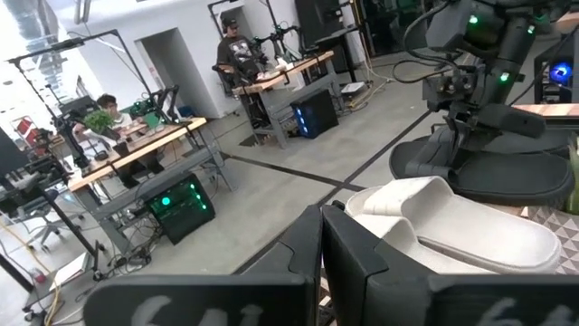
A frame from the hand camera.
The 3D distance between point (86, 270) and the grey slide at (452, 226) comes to 3.09 m.
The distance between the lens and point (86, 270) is 2.55 m.
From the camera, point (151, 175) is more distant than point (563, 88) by 0.79 m.
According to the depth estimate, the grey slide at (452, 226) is 0.36 m from the camera.
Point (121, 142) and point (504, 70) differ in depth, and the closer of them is point (504, 70).
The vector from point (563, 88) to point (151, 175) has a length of 3.37 m.
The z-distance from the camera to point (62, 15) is 3.97 m.
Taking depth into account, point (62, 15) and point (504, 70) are 5.32 m apart.
